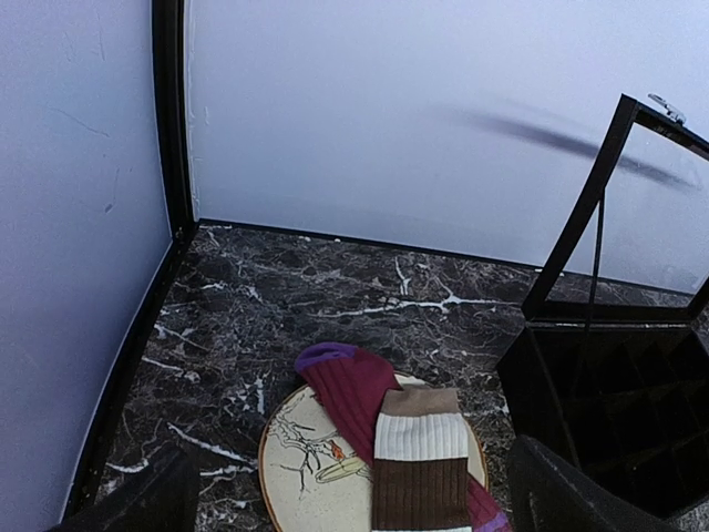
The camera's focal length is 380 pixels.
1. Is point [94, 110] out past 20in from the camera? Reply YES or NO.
NO
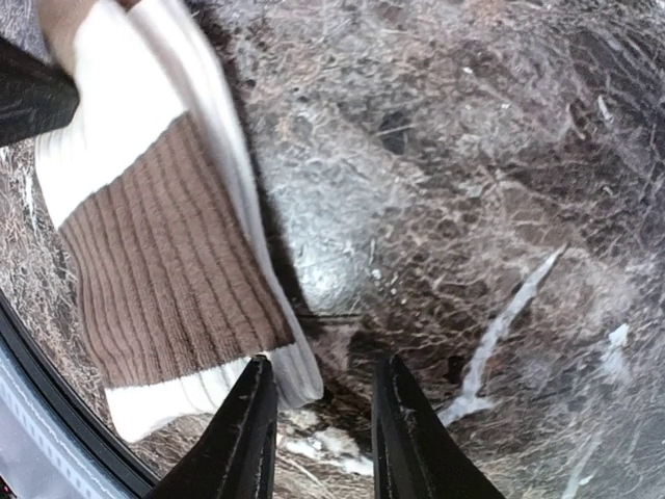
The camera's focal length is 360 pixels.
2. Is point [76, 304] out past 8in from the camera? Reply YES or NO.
NO
